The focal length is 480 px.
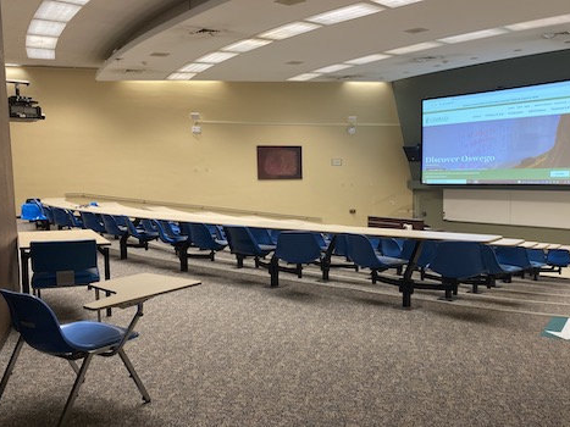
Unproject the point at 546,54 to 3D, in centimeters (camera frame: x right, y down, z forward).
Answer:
(626, -382, 1125)

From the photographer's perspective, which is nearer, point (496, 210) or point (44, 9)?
point (44, 9)

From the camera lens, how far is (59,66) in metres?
12.6

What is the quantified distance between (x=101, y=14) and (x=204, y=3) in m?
2.49

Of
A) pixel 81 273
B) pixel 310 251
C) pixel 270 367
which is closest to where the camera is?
pixel 270 367

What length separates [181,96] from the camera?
1364 centimetres

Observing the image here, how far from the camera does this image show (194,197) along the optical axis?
13844 millimetres

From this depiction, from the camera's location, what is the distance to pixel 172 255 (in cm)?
810

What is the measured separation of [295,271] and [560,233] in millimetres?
8723

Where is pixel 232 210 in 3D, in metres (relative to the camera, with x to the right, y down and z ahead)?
(-1.51, -0.09, 14.00)

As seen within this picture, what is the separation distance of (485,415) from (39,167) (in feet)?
42.1

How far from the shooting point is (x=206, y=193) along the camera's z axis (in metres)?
13.9

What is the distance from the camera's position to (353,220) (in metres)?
15.0

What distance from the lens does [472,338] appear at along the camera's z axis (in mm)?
3731

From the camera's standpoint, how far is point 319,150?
48.0ft

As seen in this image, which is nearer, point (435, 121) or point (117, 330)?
point (117, 330)

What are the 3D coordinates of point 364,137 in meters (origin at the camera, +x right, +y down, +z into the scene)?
(2.50, -2.39, 14.97)

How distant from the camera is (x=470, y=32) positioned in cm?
880

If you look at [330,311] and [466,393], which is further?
[330,311]

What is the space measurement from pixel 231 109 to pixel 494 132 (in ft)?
23.8

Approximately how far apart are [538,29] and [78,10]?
27.3 ft

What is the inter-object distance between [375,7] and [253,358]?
19.6 feet

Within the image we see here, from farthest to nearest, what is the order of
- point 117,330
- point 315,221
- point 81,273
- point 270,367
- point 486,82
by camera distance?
1. point 315,221
2. point 486,82
3. point 81,273
4. point 270,367
5. point 117,330
